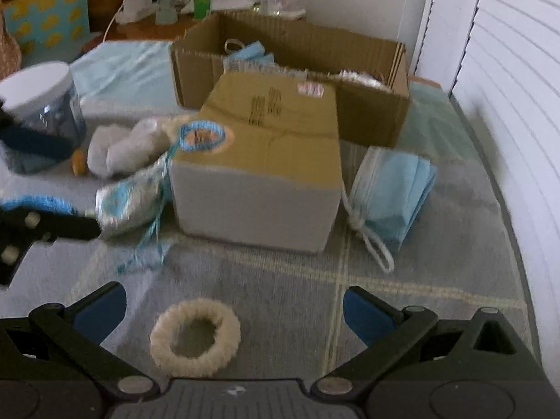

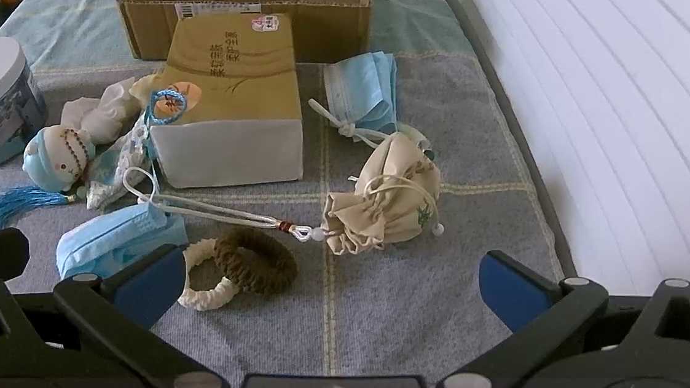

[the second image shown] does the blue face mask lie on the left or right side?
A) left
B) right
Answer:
A)
